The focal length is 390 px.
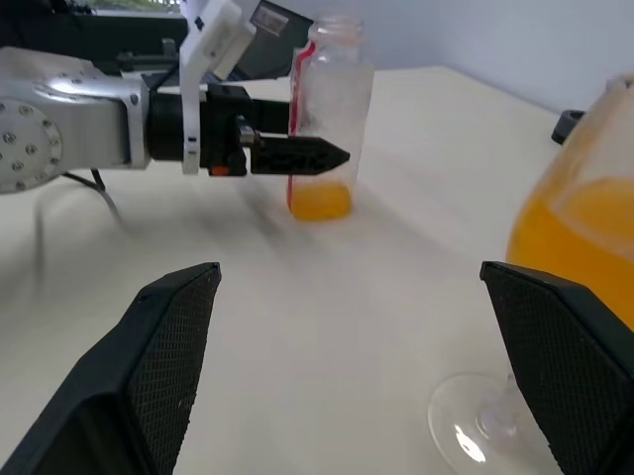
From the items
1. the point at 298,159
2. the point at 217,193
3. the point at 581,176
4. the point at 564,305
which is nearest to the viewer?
the point at 564,305

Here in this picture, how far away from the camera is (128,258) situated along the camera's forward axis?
10.90 inches

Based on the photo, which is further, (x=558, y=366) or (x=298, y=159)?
(x=298, y=159)

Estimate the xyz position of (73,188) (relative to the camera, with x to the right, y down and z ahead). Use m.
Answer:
(-0.205, -0.044, 0.337)

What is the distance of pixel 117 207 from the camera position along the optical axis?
12.72 inches

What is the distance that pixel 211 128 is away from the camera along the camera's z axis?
0.830 feet

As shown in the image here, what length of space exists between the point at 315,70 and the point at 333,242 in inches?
5.04

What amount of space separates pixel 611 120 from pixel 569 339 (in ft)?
0.251

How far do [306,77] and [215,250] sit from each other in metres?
0.140

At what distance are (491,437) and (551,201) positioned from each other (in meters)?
0.134

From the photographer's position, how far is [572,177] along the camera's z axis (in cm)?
12.1

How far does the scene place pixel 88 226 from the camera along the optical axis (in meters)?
0.301

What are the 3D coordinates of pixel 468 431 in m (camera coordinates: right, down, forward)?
(0.081, 0.099, 0.198)

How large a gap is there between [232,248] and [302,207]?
69 mm

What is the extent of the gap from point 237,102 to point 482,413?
23.5 centimetres

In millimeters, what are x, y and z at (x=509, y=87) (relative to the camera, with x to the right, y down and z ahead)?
(350, -266, 675)

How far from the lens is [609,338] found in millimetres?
64

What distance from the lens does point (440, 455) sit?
0.188 meters

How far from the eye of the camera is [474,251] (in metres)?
0.316

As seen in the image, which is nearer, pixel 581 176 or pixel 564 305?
pixel 564 305

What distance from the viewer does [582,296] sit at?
0.074 metres

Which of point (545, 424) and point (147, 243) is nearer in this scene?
point (545, 424)

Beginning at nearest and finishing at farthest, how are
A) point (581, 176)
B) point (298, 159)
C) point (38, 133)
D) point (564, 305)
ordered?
point (564, 305)
point (581, 176)
point (38, 133)
point (298, 159)
